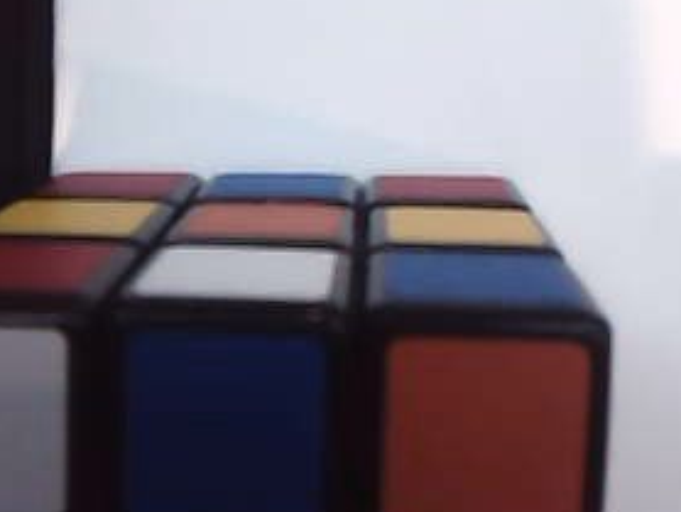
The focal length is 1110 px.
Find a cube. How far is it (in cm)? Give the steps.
Pixel: (488, 339)
Edge pixels: (373, 398), (606, 398)
Size in pixels = 606 - 373 = 233 px
True size ≈ 1.7 cm
Depth = focal length · true size / size in pixels = 1110 · 1.7 / 233 = 8.1 cm
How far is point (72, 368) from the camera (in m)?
0.082
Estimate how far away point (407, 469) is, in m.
0.083
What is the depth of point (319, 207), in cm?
11.8
